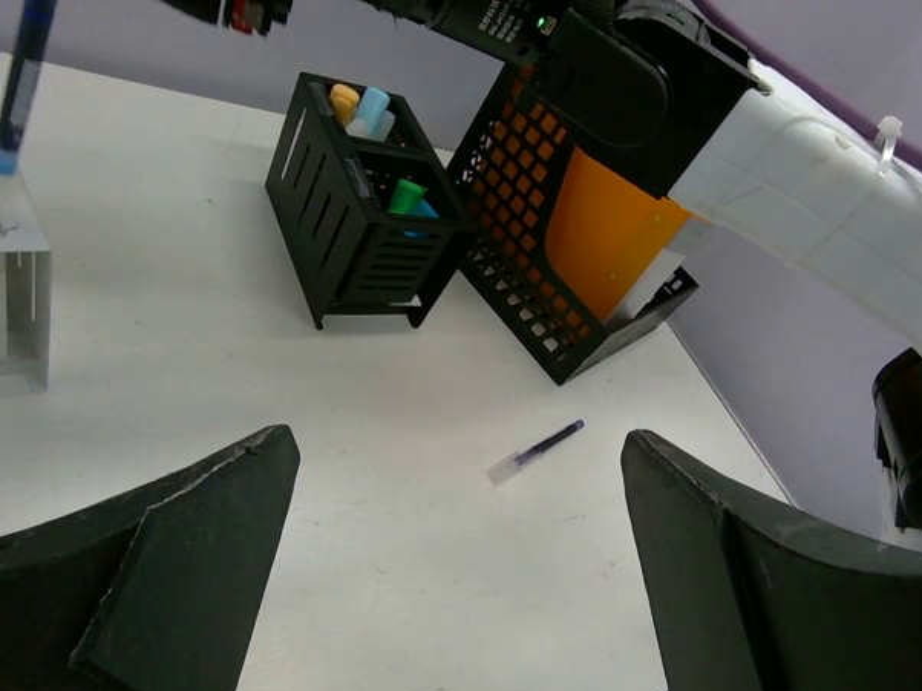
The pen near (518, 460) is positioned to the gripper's right.
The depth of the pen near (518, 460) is 55.2 cm.
